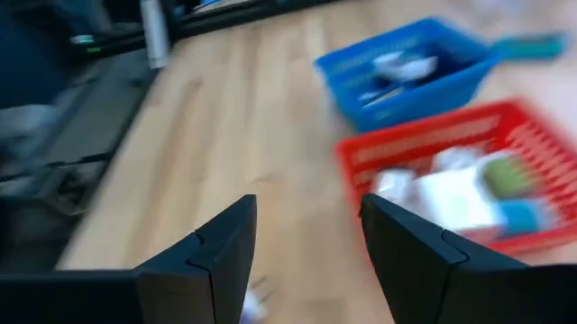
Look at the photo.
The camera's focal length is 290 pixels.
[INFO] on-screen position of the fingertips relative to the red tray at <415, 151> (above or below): below
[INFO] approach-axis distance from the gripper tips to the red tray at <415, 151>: 0.140 m
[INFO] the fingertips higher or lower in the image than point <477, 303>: higher
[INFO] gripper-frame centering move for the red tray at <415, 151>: right by 0.097 m, down by 0.023 m
